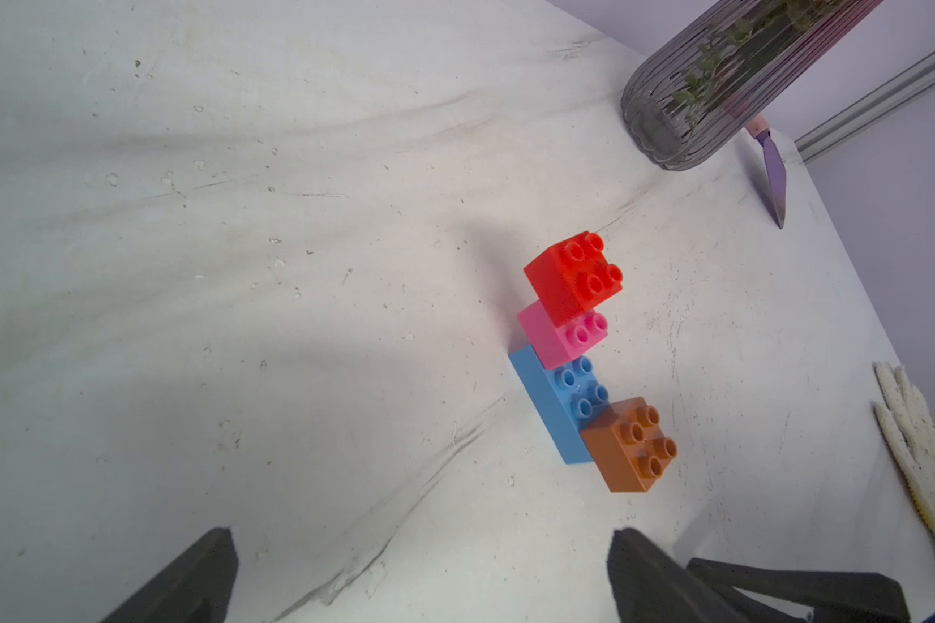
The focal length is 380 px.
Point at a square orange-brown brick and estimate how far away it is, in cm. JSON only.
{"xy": [629, 447], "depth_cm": 17.7}
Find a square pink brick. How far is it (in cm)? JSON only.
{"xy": [557, 338], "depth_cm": 18.2}
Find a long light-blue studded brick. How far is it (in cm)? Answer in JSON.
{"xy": [551, 400], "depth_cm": 19.9}
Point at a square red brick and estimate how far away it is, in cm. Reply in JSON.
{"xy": [569, 276], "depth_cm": 17.1}
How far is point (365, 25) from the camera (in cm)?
25.2
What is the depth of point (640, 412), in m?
0.18
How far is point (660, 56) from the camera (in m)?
0.34
